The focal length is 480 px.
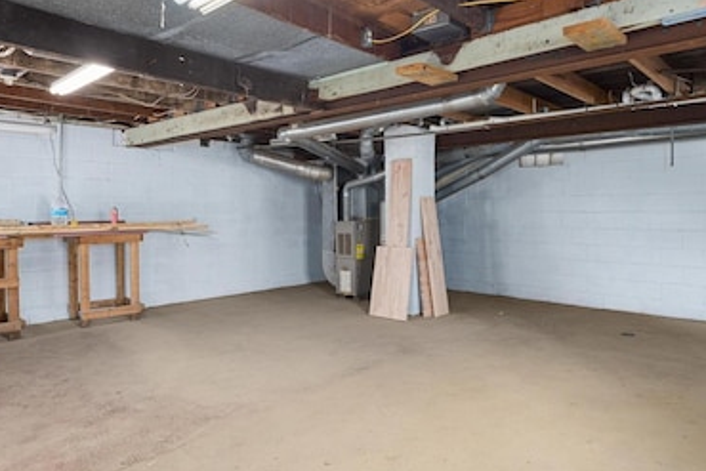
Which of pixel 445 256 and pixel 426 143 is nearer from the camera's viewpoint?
pixel 426 143

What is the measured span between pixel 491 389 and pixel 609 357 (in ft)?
4.10

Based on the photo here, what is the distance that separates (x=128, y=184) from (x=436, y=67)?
13.5 ft

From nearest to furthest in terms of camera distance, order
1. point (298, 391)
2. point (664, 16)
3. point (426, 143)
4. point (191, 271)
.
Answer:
1. point (664, 16)
2. point (298, 391)
3. point (426, 143)
4. point (191, 271)

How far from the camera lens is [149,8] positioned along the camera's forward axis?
2.32m

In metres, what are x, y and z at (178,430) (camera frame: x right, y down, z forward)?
(-0.89, 0.98, 2.46)

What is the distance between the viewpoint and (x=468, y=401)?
283 centimetres

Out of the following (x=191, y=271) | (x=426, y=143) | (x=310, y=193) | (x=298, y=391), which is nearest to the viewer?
(x=298, y=391)

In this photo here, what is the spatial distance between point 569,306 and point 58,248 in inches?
222

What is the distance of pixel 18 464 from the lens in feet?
6.97

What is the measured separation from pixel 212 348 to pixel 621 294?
433 cm

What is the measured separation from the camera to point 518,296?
20.1 ft

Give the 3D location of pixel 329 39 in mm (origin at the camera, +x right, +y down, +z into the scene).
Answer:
(-132, -1063, 2533)

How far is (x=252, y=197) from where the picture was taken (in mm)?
6627

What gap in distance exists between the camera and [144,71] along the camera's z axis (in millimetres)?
2692

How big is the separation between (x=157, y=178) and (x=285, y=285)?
2334mm

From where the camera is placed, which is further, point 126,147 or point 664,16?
point 126,147

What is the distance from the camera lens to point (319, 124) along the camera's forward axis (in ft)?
14.8

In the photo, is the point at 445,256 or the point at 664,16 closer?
the point at 664,16

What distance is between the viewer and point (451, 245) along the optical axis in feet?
22.2

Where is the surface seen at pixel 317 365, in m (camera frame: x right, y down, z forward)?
(-0.26, 0.92, 3.48)

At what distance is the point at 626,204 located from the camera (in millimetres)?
5266

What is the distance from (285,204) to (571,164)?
3.82m
